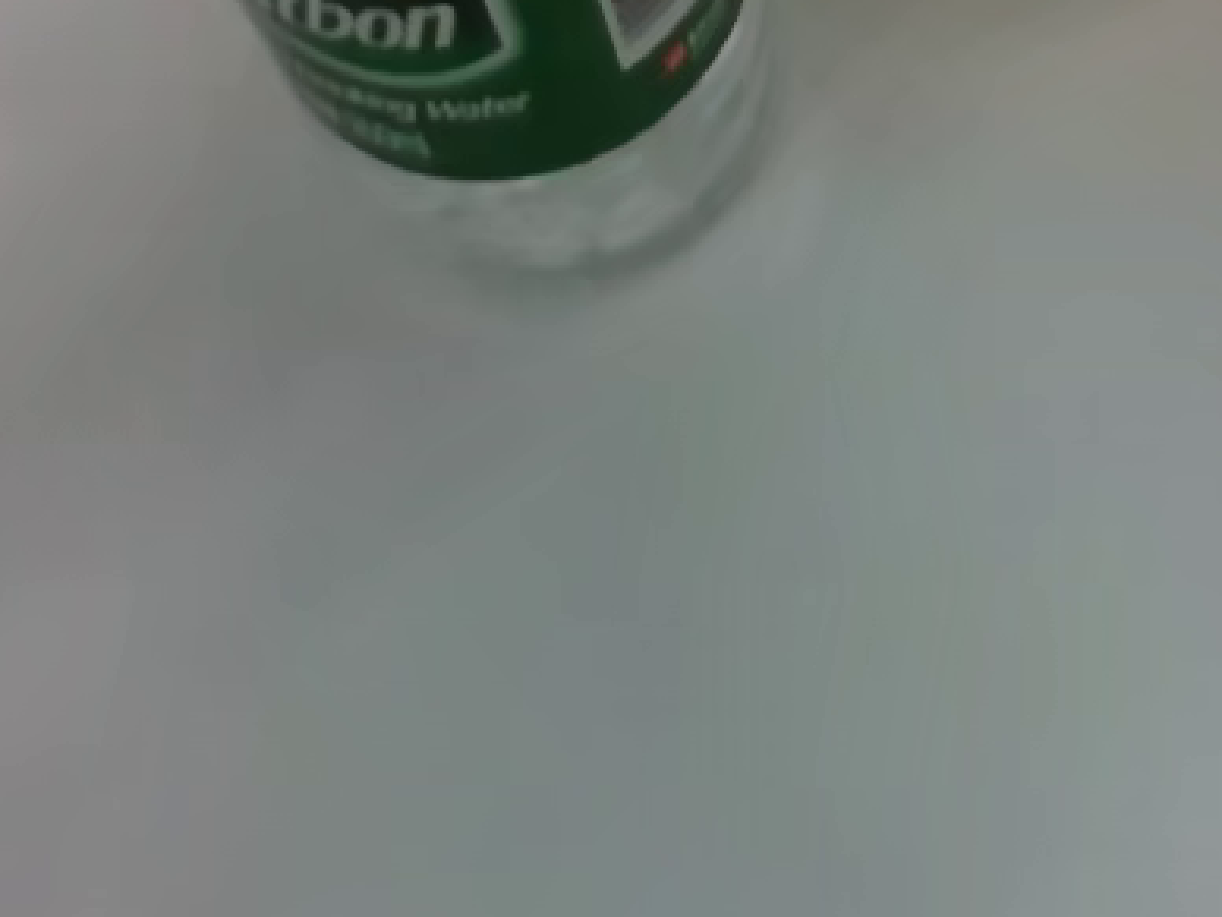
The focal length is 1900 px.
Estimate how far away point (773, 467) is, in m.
0.237
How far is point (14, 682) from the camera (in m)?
0.240
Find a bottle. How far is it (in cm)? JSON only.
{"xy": [559, 121], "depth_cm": 20.8}
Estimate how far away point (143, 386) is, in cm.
24.8
